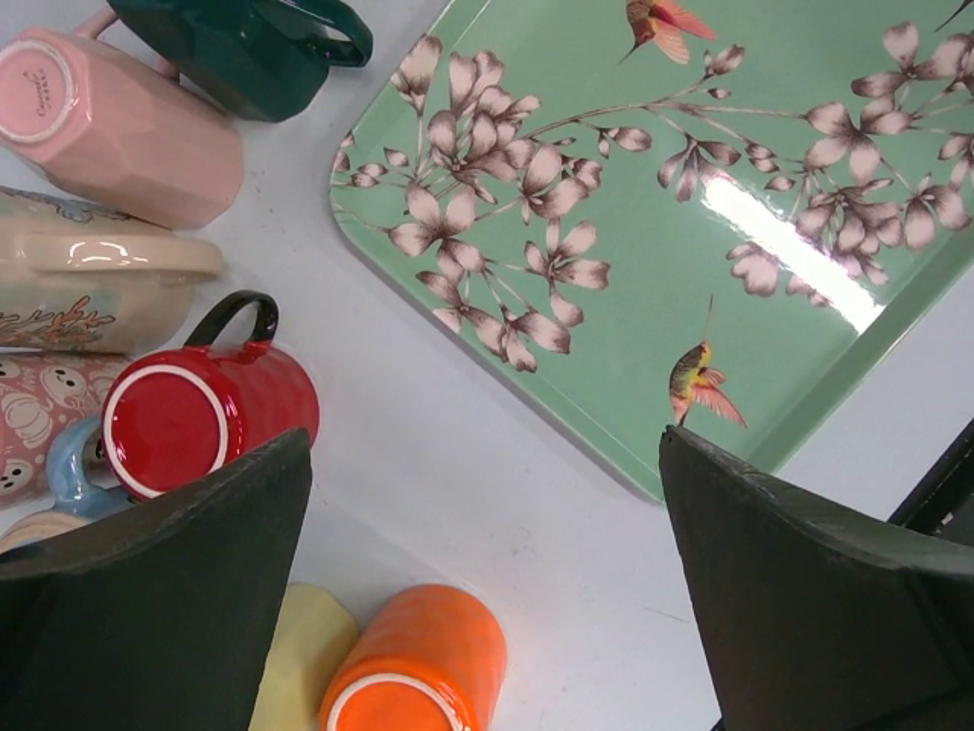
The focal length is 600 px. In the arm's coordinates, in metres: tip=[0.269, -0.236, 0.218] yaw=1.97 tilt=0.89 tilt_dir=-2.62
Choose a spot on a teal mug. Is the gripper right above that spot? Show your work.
Teal mug: pixel (262, 57)
Spot straight below the gripper: (541, 400)
Error right in the picture ≈ -0.146 m
Error up in the picture ≈ 0.187 m
Picture right, in the arm's axes = (cos(yaw), sin(yaw)) = (cos(1.97), sin(1.97)) = (-0.389, 0.921)
Picture up, in the arm's axes = (-sin(yaw), cos(yaw)) = (-0.921, -0.389)
Move = error right × picture right + error up × picture up = -0.146 × (-0.389, 0.921) + 0.187 × (-0.921, -0.389) = (-0.115, -0.207) m
Goal = tip + move = (0.269, -0.236) + (-0.115, -0.207) = (0.154, -0.443) m
Distance to move = √((-0.115)² + (-0.207)²) = 0.237 m
Lined up (within 0.02 m)? 0.237 ≥ 0.02, so no
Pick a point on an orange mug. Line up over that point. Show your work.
Orange mug: pixel (423, 670)
Spot straight below the gripper: (541, 400)
Error right in the picture ≈ -0.053 m
Error up in the picture ≈ -0.126 m
Picture right, in the arm's axes = (cos(yaw), sin(yaw)) = (cos(1.97), sin(1.97)) = (-0.389, 0.921)
Picture up, in the arm's axes = (-sin(yaw), cos(yaw)) = (-0.921, -0.389)
Move = error right × picture right + error up × picture up = -0.053 × (-0.389, 0.921) + (-0.126) × (-0.921, -0.389) = (0.137, 0.000) m
Goal = tip + move = (0.269, -0.236) + (0.137, 0.000) = (0.406, -0.236) m
Distance to move = √(0.137² + 0.000²) = 0.137 m
Lined up already (within 0.02 m)? 0.137 ≥ 0.02, so no
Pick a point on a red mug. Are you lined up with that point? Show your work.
Red mug: pixel (187, 410)
Spot straight below the gripper: (541, 400)
Error right in the picture ≈ -0.171 m
Error up in the picture ≈ -0.001 m
Picture right, in the arm's axes = (cos(yaw), sin(yaw)) = (cos(1.97), sin(1.97)) = (-0.389, 0.921)
Picture up, in the arm's axes = (-sin(yaw), cos(yaw)) = (-0.921, -0.389)
Move = error right × picture right + error up × picture up = -0.171 × (-0.389, 0.921) + (-0.001) × (-0.921, -0.389) = (0.067, -0.157) m
Goal = tip + move = (0.269, -0.236) + (0.067, -0.157) = (0.336, -0.393) m
Distance to move = √(0.067² + (-0.157)²) = 0.171 m
Lined up (within 0.02 m)? 0.171 ≥ 0.02, so no
